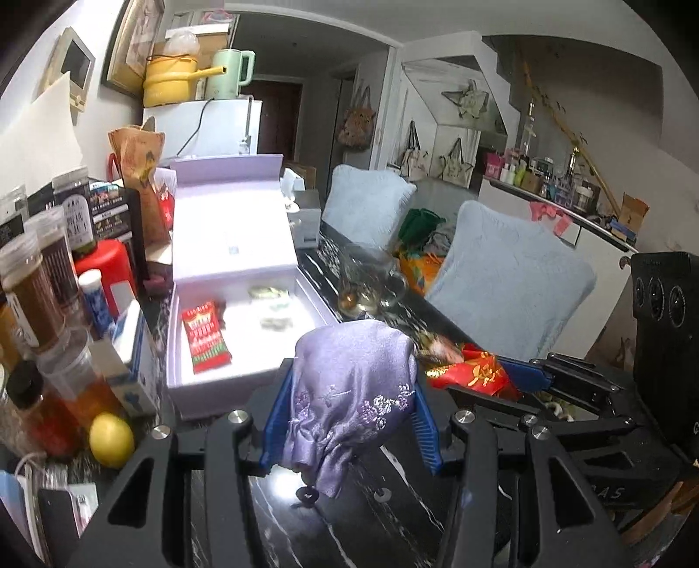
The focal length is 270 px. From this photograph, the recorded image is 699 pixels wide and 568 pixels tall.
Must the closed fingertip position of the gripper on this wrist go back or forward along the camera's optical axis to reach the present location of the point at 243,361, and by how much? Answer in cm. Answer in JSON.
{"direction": "forward", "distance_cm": 20.5}

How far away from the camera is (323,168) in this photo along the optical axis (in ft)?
10.45

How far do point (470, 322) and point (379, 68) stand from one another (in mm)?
2230

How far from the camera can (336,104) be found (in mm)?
2694

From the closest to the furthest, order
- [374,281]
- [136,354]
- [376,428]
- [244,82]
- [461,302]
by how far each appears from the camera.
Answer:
[376,428] < [136,354] < [374,281] < [461,302] < [244,82]

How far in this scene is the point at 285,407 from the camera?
91 millimetres

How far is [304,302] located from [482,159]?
277.3cm

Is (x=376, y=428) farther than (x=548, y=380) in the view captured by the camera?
No

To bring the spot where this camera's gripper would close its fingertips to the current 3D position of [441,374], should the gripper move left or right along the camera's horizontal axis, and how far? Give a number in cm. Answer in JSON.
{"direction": "right", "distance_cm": 4.8}

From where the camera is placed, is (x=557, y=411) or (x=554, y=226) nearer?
(x=557, y=411)

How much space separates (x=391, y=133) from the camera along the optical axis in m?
1.86

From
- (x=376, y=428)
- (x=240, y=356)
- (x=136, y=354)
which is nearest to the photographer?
(x=376, y=428)

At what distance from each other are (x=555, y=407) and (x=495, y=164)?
1.59m

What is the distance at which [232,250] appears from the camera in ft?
1.41

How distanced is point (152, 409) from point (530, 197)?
74.61 inches

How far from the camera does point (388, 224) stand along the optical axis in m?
0.82

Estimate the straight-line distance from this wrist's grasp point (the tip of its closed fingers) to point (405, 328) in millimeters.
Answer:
342

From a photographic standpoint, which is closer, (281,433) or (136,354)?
(281,433)

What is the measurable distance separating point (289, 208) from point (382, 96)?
1801 millimetres

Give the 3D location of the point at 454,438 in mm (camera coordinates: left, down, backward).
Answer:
(-34, 45, -71)

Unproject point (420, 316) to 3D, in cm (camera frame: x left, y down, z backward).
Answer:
(-13.8, 4.0, -49.4)

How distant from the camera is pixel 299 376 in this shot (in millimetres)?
101

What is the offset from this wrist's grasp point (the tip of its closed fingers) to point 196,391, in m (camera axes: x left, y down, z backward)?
(0.157, 0.066, -0.104)

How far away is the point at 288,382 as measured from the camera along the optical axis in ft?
0.32

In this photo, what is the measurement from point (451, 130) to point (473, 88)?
568mm

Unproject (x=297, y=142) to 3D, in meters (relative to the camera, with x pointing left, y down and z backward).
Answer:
(0.755, -2.314, -3.540)

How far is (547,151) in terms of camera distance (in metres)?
1.35
